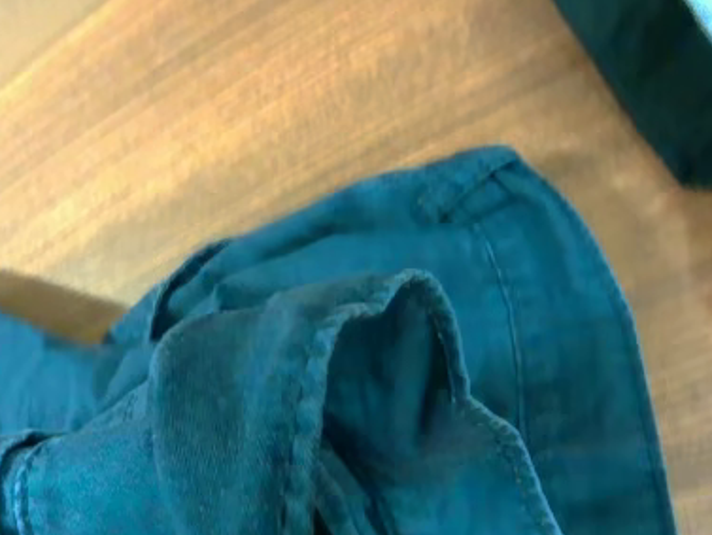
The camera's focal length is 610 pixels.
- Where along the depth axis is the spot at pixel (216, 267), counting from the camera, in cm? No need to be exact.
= 29
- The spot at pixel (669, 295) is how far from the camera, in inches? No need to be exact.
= 9
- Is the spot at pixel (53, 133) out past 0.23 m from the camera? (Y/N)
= Y
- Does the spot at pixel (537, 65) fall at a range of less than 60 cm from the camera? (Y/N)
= Y
